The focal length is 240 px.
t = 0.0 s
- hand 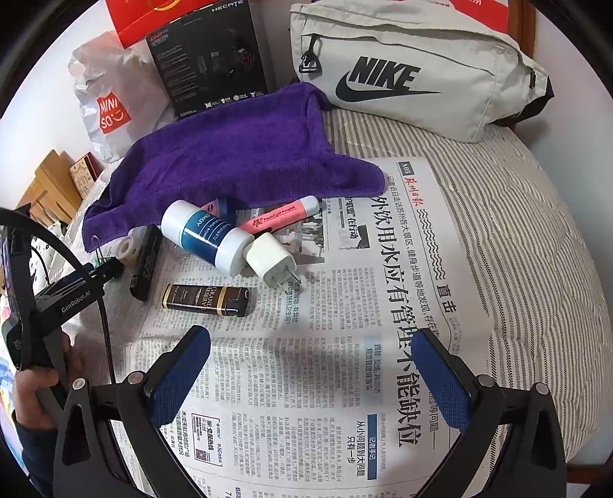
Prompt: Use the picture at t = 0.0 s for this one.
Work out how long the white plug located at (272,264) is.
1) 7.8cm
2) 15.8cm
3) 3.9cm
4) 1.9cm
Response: 3) 3.9cm

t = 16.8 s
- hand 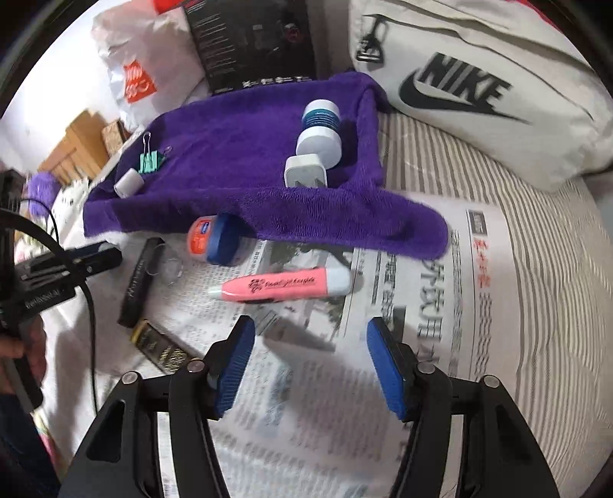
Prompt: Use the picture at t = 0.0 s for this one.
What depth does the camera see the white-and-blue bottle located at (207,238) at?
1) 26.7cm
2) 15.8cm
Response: 2) 15.8cm

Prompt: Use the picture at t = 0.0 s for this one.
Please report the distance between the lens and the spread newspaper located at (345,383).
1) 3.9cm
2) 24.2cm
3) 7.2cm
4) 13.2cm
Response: 4) 13.2cm

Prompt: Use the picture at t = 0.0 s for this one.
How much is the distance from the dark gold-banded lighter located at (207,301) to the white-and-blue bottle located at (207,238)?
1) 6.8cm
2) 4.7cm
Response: 2) 4.7cm

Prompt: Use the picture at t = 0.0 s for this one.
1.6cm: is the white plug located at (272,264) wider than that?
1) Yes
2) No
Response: 1) Yes

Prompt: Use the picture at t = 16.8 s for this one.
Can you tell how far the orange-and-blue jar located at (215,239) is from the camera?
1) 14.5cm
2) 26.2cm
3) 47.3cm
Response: 1) 14.5cm

